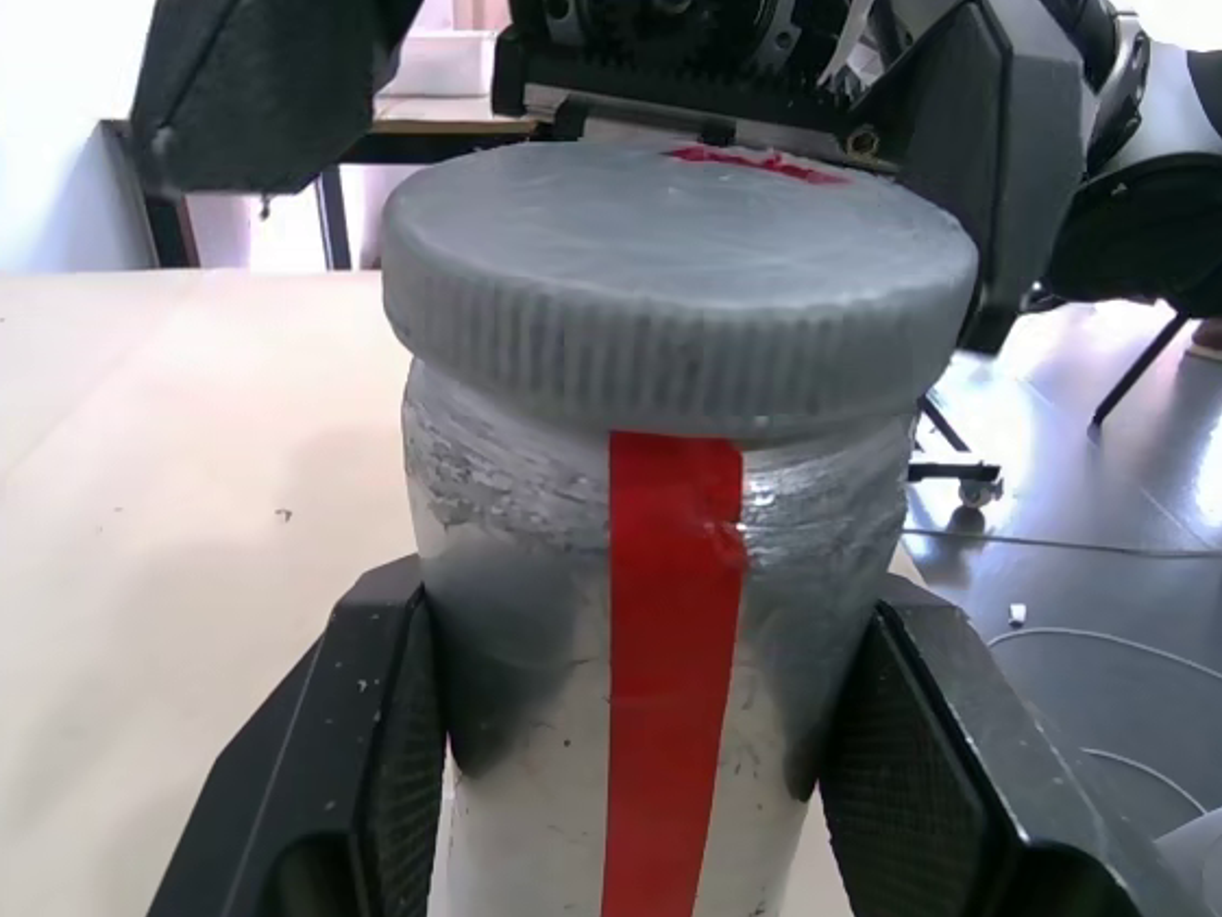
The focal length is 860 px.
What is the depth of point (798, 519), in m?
0.063
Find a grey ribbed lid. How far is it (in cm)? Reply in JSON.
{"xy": [611, 286], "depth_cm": 5.6}
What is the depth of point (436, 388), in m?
0.067
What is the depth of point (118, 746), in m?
0.267
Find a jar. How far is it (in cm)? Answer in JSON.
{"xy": [682, 347], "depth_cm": 5.6}
